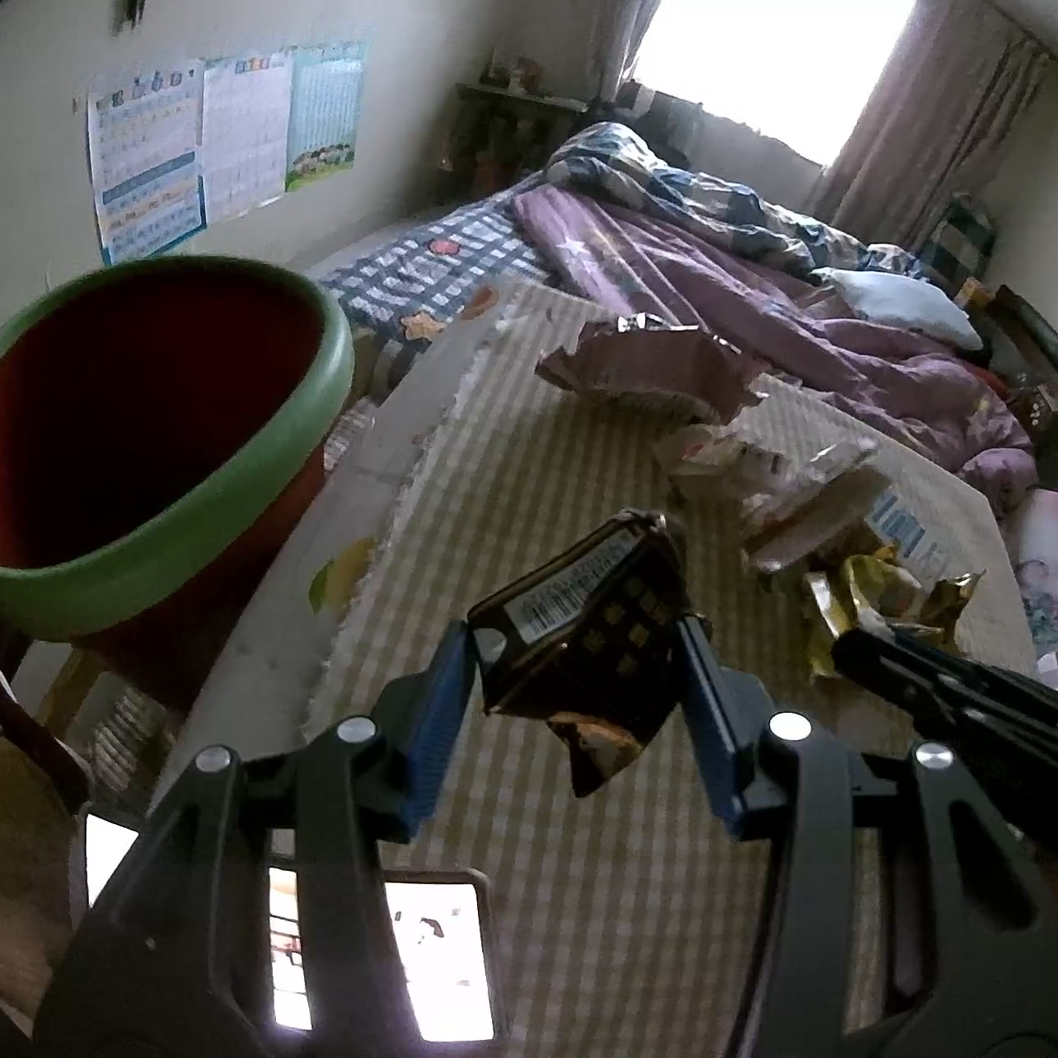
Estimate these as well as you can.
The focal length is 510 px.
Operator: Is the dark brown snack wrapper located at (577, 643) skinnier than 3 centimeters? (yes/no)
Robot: no
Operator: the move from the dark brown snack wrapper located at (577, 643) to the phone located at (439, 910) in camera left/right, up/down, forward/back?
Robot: 4.5 centimeters left, then 10.4 centimeters down, then 1.8 centimeters forward
